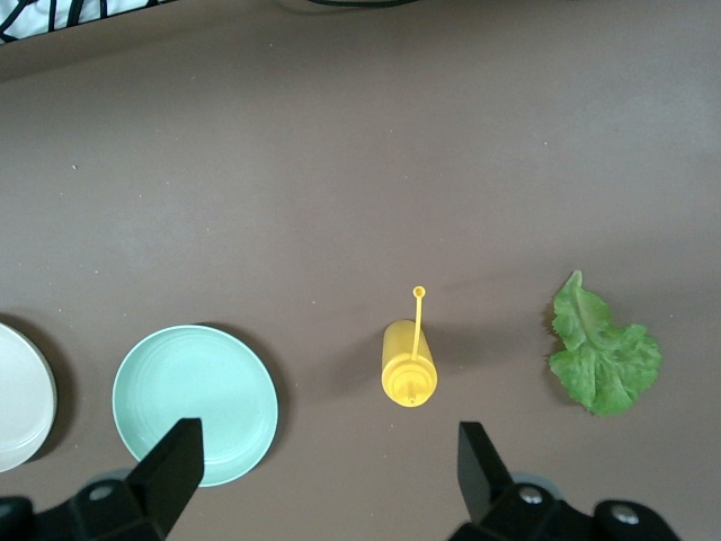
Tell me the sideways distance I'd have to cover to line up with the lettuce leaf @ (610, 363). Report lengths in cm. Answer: 29.6 to the right
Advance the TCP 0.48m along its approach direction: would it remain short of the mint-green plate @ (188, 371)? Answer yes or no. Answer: No
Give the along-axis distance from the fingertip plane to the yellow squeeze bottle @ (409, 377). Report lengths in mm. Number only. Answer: 197
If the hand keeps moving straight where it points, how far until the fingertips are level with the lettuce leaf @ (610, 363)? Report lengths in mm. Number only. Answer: 322
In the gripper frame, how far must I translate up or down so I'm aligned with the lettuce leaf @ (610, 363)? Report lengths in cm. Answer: 8.3 down
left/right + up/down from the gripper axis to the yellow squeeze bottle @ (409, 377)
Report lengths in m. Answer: 0.051 to the right, 0.051 down
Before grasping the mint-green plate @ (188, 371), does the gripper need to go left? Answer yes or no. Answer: Yes
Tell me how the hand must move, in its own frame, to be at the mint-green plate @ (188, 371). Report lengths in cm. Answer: 19.8 to the left, 10.2 down, 35.6 forward
